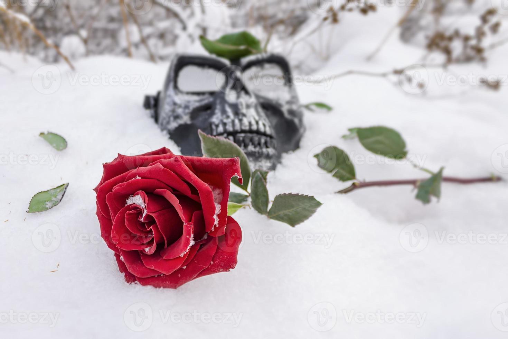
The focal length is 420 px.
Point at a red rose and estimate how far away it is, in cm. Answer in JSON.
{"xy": [168, 216], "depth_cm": 24.7}
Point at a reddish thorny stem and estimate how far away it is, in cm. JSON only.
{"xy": [417, 182], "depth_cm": 41.1}
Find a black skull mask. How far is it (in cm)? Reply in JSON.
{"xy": [232, 106], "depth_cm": 39.3}
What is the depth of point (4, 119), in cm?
39.1
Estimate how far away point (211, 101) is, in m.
0.406
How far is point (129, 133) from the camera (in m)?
0.412
